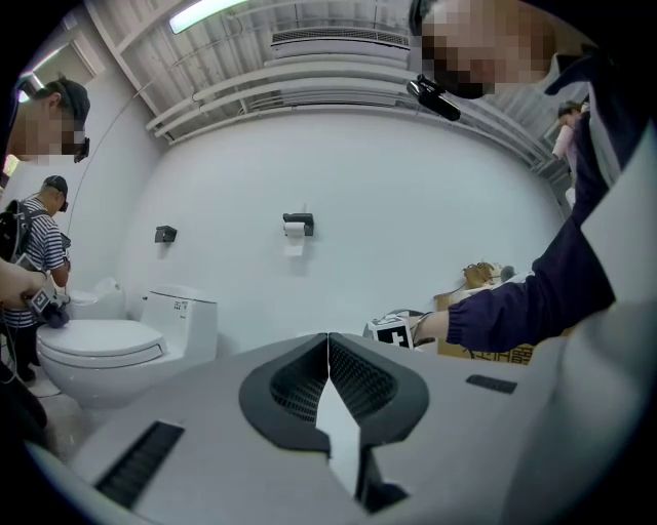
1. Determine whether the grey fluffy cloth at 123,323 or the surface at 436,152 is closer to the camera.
I can't answer that: there isn't a grey fluffy cloth in the photo.
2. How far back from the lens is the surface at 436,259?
That's 33.3 inches.
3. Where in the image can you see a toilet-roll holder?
297,226
